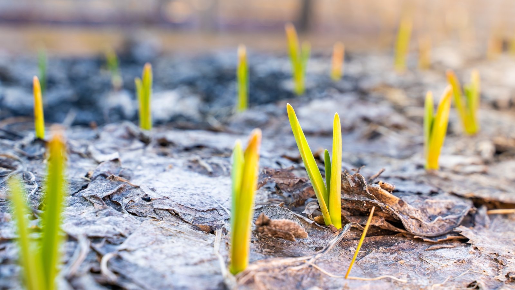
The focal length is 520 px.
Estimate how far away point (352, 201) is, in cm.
29.8
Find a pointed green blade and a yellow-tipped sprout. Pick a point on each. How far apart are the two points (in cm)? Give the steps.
Pointed green blade: at (310, 164), depth ~ 26.7 cm
Yellow-tipped sprout: at (243, 199), depth ~ 22.0 cm
Offset across the image ~ 3.5 cm
Depth offset = 26.7 - 22.0 = 4.7 cm
Total distance = sqrt(offset across the image**2 + depth offset**2) = sqrt(3.5**2 + 4.7**2) = 5.9 cm
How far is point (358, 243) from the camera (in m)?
0.286
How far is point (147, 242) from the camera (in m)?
0.253
